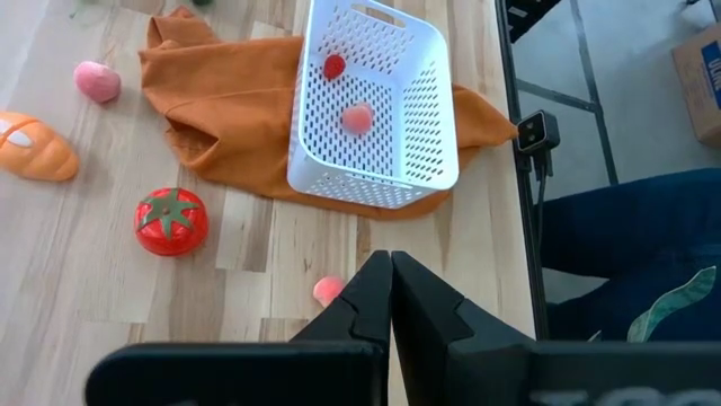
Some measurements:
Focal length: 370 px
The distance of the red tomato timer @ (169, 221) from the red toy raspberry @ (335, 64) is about 24.5 cm.
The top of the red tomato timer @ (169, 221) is 4.9 cm above the table.
